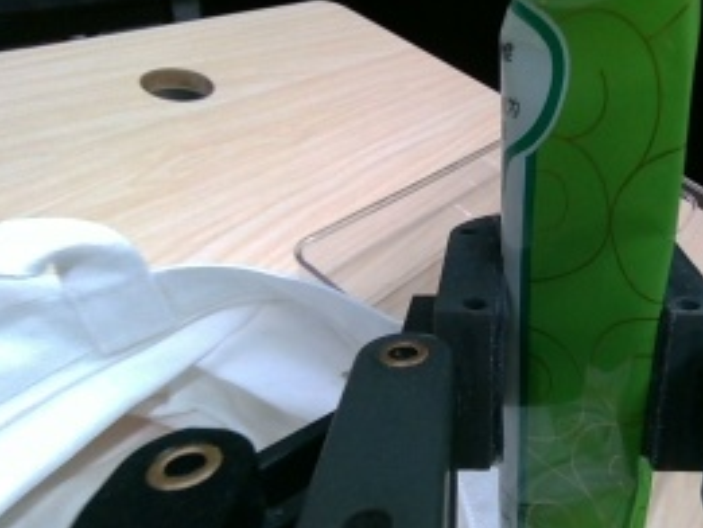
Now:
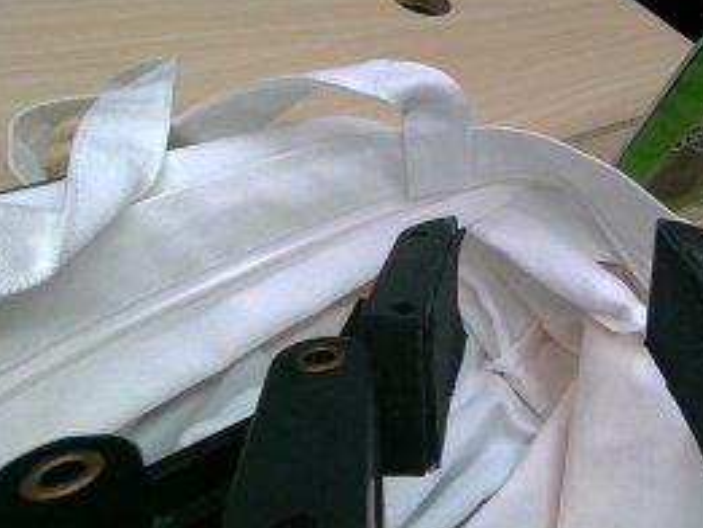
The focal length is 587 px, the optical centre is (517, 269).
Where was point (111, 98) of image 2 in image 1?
out of view
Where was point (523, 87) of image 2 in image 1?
[300, 164]
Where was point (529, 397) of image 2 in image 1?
hidden
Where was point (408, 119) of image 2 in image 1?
[68, 280]
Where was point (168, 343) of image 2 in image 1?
out of view
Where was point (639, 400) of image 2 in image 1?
hidden
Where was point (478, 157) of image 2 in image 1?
[176, 297]
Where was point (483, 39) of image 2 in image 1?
[253, 117]
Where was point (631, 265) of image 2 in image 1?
hidden
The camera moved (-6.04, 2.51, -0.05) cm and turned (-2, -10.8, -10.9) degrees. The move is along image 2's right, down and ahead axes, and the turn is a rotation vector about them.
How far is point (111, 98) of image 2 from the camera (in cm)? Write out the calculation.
Same point in image 1: out of view, so can't triangulate
Estimated depth ≈ 20.0 cm
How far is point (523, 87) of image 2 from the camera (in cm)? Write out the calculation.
Same point in image 1: (300, 164)
Lens distortion: small
With the camera's turn undone = (300, 164) rotated by (2, 10.8, 10.9) degrees = (441, 121)
Shift in x = 441 − 523 = -82 px
Pixels from centre = 441 − 517 = -76 px
Depth = (focal length × move right − pixels from centre × move ahead) / shift = (587 × (-6.04) − (-76) × (-0.05)) / (-82) = (-3545.48 − 3.8) / (-82) = -3549.28 / (-82) = 43.3 cm
